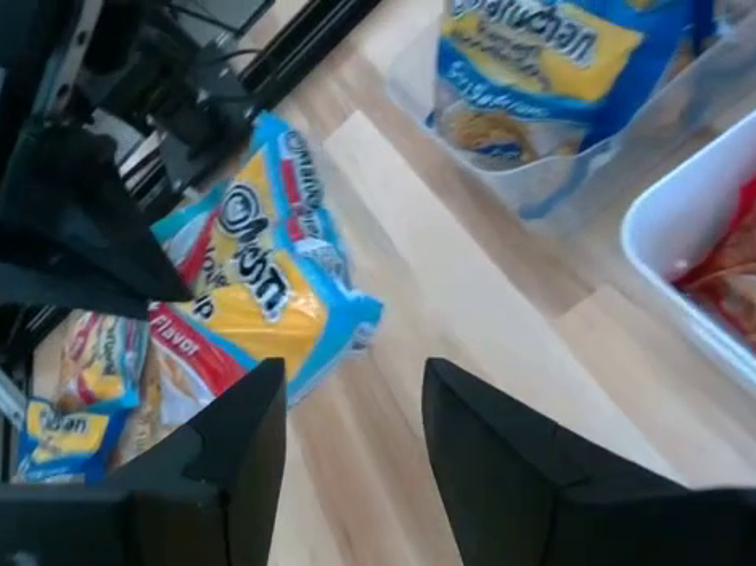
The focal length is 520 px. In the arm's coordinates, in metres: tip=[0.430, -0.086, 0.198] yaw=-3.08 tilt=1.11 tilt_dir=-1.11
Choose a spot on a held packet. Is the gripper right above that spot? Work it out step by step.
Held packet: at (267, 306)
Where the gripper would land: (597, 527)
Offset right in the image ≈ -0.057 m
Offset up in the image ≈ 0.059 m
Image right, in the arm's axes = (cos(yaw), sin(yaw)) = (cos(-3.08), sin(-3.08)) = (-0.998, -0.062)
Image up, in the arm's axes = (-sin(yaw), cos(yaw)) = (0.062, -0.998)
Move = offset right · image right + offset up · image up = -0.057 · (-0.998, -0.062) + 0.059 · (0.062, -0.998) = (0.061, -0.055) m
New position = tip + move = (0.430, -0.086) + (0.061, -0.055) = (0.491, -0.141) m
Distance to move = √(0.061² + (-0.055)²) = 0.082 m
Lined up (within 0.02 m)? 0.082 ≥ 0.02, so no
